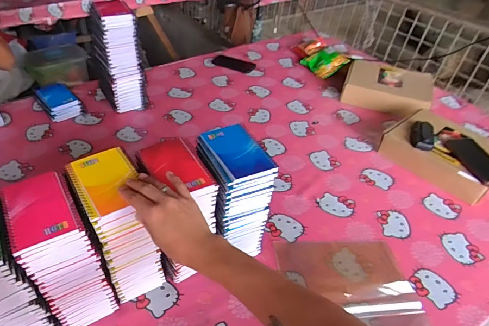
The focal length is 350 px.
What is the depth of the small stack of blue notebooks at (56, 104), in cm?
108.3
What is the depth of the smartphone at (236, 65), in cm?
136.3
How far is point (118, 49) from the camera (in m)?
0.993
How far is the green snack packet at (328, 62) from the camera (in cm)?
132.9
